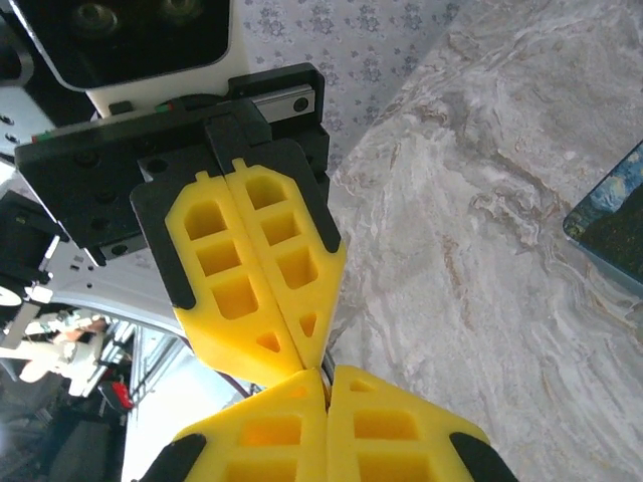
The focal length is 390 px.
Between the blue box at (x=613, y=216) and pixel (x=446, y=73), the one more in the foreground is the blue box at (x=613, y=216).
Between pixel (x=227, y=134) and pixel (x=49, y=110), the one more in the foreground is pixel (x=227, y=134).
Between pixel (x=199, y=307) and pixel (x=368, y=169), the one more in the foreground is pixel (x=199, y=307).
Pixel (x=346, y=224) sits 63.5cm from the camera.
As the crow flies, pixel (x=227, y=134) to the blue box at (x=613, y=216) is 28.1cm.
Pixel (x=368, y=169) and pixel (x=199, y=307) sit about 58.3cm from each other.
